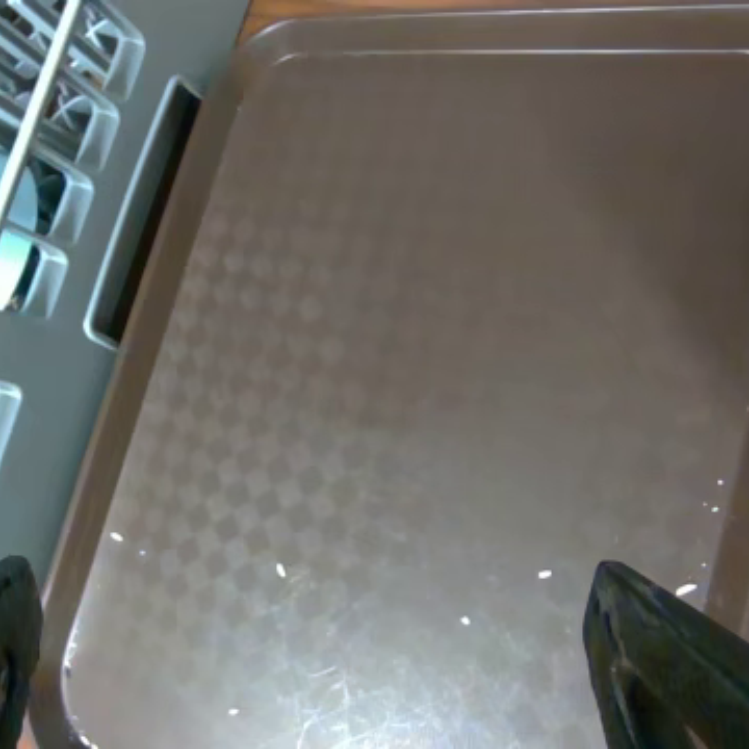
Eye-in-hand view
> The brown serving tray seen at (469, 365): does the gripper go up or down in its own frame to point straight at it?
down
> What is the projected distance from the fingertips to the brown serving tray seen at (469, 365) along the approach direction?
approx. 19.5 centimetres
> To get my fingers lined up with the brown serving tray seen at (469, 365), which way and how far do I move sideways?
right 7.0 centimetres
